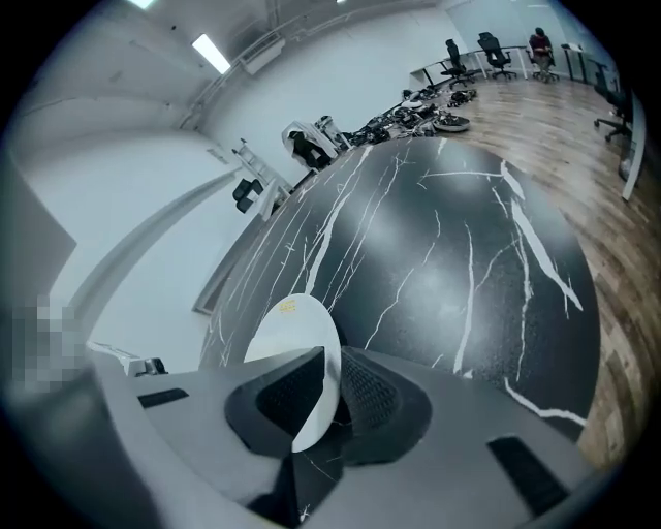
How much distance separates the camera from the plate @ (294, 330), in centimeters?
Around 14.8 centimeters.
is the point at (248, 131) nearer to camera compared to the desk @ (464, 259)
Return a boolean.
False
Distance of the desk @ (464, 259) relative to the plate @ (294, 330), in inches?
Around 6.3 inches.
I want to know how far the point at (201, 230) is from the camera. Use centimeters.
Around 143.3 centimeters.
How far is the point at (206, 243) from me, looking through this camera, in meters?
Around 1.398 meters.
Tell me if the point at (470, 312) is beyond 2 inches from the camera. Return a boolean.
True
